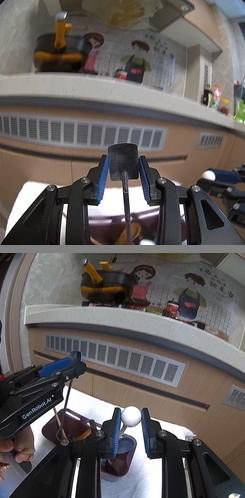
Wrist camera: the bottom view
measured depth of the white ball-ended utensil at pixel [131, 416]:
4 inches
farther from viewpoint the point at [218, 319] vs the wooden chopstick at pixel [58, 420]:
the point at [218, 319]
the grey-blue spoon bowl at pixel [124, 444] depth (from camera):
8 inches
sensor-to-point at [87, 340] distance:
15 inches
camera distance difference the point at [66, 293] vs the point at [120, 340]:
11 inches
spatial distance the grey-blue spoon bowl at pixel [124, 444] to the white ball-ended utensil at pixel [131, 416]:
5 inches
